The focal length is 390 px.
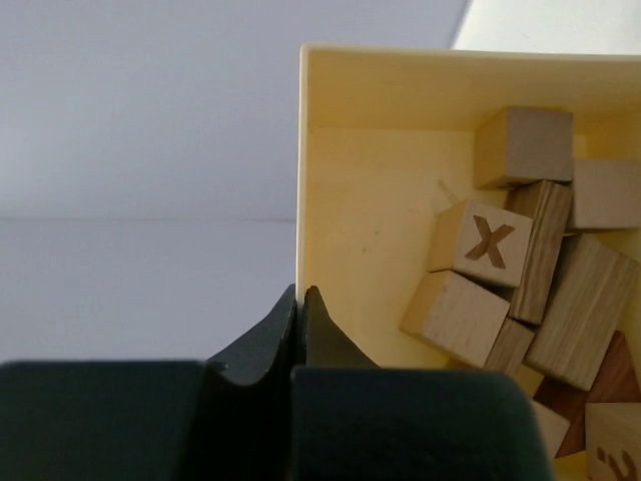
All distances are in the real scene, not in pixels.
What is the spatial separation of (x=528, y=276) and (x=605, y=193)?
5.0 centimetres

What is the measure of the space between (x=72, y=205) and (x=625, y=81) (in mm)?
814

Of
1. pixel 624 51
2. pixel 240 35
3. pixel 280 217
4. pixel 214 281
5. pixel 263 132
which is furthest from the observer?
pixel 280 217

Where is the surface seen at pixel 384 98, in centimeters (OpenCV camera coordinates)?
(2.7, -6.1, 16.4)

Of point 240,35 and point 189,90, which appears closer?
point 240,35

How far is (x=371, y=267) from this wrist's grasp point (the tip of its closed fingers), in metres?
0.050

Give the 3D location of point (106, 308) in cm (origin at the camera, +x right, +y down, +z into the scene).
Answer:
(-35.3, 10.8, 64.7)

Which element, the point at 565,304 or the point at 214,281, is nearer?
the point at 565,304

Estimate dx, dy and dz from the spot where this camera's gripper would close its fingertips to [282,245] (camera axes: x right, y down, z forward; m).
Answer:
(-0.062, -0.014, 0.588)

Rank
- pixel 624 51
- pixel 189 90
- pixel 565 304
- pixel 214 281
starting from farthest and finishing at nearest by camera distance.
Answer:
pixel 214 281
pixel 189 90
pixel 624 51
pixel 565 304

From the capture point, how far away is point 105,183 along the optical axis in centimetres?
67.6

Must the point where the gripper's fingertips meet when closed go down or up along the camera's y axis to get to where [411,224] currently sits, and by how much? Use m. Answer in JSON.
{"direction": "up", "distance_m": 0.026}

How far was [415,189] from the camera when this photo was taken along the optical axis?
19.3cm

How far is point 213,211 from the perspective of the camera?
75.1cm

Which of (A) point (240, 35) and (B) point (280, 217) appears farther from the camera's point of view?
(B) point (280, 217)

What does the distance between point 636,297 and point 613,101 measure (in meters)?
0.084

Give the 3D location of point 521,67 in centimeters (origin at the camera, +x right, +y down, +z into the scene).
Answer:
(7.4, -6.4, 14.1)

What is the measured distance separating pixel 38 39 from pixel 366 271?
517mm

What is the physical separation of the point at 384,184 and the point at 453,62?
67 millimetres

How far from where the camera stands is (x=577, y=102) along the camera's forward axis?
0.536 ft

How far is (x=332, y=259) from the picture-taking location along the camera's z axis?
0.616 feet

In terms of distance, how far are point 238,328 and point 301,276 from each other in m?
0.544

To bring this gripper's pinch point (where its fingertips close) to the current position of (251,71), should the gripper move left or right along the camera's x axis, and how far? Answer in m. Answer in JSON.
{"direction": "left", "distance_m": 0.081}

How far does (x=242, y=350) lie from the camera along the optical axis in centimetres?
8.4

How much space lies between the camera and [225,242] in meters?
0.733

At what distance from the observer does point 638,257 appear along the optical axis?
167mm

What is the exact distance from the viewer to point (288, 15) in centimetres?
44.4
